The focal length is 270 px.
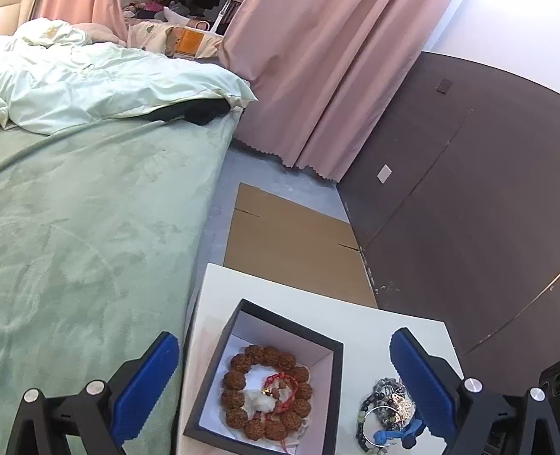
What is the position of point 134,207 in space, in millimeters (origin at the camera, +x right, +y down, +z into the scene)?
(-199, -31, 325)

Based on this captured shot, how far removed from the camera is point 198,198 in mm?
414

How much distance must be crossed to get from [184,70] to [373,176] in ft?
3.92

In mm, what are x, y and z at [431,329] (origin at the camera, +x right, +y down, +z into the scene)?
(277, 179, 399)

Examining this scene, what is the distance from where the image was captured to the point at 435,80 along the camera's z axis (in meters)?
1.12

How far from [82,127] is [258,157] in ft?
4.58

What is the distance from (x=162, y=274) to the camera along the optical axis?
0.896 feet

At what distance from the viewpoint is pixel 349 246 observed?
137.7cm

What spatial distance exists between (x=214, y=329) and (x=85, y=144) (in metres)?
0.41

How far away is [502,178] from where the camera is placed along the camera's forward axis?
677 millimetres

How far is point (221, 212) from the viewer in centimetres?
114.9

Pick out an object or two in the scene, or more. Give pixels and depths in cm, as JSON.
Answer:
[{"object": "bed", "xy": [69, 240], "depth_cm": 23.6}, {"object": "black box", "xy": [331, 391], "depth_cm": 19.2}]

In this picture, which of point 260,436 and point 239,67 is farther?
point 239,67

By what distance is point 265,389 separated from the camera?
0.21 meters

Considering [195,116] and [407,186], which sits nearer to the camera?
[195,116]

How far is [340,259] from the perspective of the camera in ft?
4.12

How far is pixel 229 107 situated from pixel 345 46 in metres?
0.98

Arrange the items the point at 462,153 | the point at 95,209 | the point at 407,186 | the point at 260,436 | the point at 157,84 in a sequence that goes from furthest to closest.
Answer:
the point at 407,186, the point at 462,153, the point at 157,84, the point at 95,209, the point at 260,436
